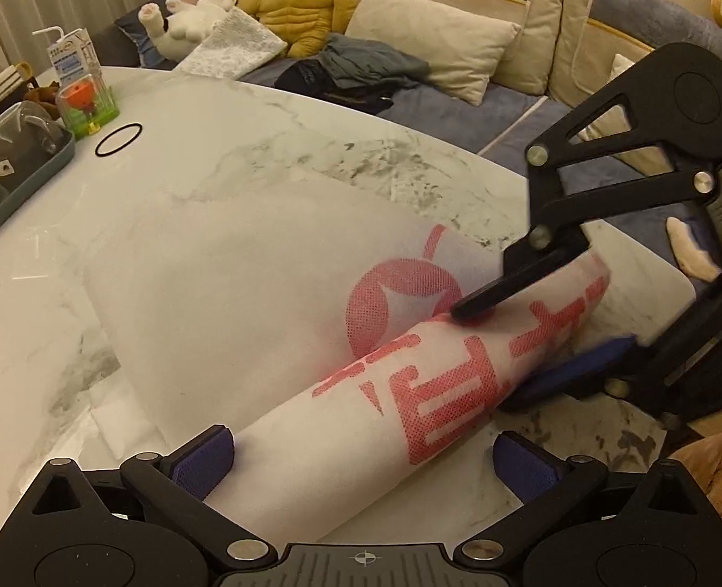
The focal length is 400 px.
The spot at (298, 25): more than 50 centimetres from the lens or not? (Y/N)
Y.
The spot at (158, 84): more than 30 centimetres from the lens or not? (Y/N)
Y.
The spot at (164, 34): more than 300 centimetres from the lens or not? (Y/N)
N.
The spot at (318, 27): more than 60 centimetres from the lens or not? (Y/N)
Y.
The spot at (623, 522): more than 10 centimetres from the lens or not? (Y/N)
N.
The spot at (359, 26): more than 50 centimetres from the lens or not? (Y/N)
Y.
